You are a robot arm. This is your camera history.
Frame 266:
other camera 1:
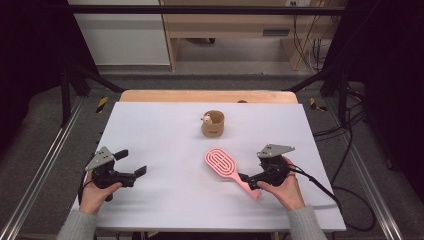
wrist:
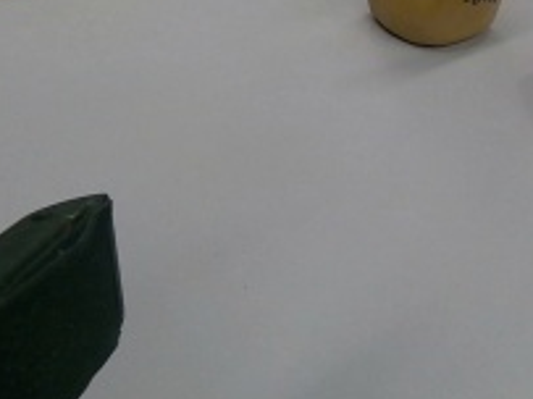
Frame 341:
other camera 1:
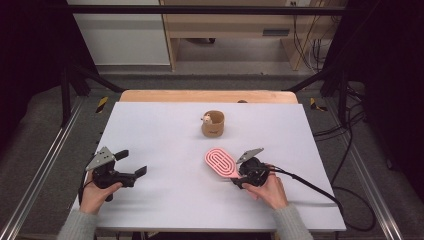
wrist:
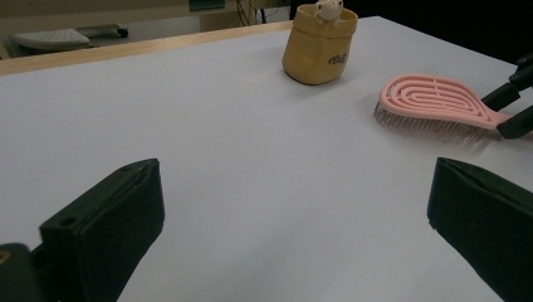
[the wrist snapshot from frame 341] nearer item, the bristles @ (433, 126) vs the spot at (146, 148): The spot at (146, 148)
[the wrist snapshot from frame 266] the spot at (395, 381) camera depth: 0.175m
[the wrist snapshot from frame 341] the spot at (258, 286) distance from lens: 0.154m
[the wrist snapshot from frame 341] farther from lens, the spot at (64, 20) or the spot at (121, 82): The spot at (64, 20)
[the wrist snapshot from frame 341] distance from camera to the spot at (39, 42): 1.433m
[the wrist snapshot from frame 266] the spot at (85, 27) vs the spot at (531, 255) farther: The spot at (85, 27)
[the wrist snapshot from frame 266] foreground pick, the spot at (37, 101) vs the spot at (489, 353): The spot at (489, 353)
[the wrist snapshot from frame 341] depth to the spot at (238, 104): 0.294m
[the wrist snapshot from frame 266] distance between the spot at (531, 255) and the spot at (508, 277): 0.017m
